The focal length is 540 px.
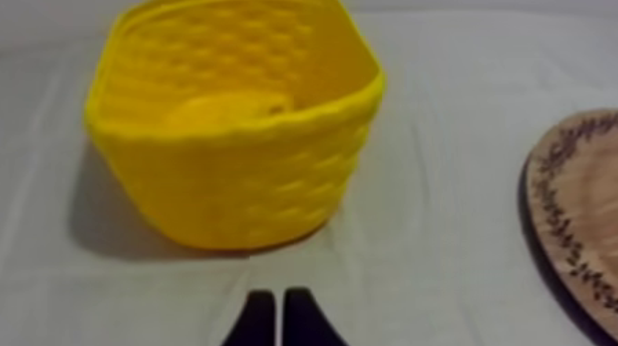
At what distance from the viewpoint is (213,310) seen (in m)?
0.338

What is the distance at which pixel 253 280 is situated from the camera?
35.9 cm

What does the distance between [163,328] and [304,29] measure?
0.965 ft

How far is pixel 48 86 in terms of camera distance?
58.5 centimetres

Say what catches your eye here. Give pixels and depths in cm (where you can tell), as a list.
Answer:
- basket (235, 175): 31.3 cm
- banana (221, 110)

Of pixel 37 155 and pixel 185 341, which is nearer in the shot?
pixel 185 341

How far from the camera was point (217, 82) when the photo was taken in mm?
521

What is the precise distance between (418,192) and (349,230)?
7.2 centimetres

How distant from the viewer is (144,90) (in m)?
0.463

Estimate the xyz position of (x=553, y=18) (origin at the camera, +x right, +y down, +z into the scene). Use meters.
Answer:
(0.372, -0.238, 0.726)

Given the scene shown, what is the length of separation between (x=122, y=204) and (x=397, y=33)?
416 millimetres

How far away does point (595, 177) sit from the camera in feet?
1.386

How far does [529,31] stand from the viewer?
0.685 metres

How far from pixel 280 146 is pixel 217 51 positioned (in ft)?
0.771

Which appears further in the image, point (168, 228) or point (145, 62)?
point (145, 62)

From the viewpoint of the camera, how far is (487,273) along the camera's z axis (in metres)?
0.358

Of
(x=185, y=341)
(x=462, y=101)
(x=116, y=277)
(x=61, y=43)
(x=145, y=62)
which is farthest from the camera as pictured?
(x=61, y=43)

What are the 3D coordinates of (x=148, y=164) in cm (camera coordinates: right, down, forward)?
(-9.5, -0.6, 30.7)
